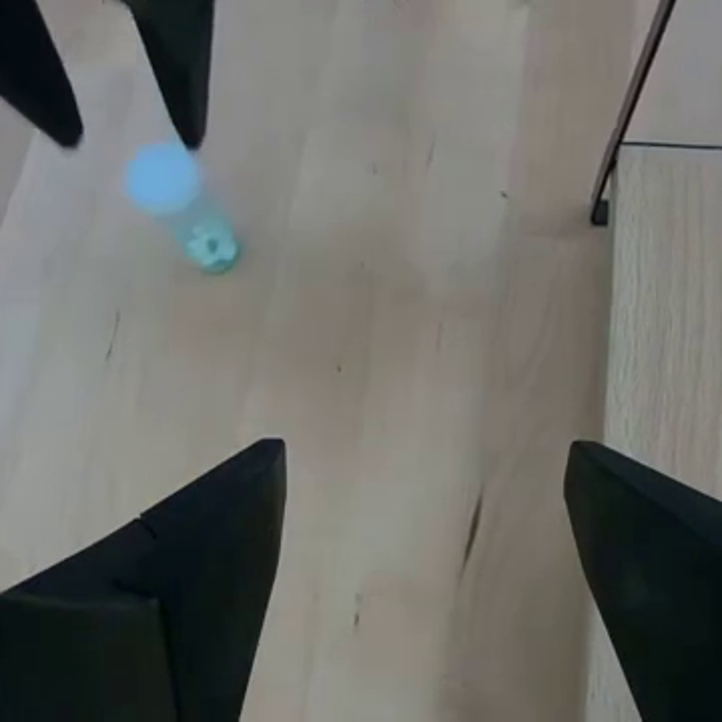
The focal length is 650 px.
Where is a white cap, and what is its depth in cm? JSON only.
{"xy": [163, 179], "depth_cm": 23.4}
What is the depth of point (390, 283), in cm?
27.6
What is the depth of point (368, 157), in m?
0.296
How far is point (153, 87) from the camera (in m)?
0.324
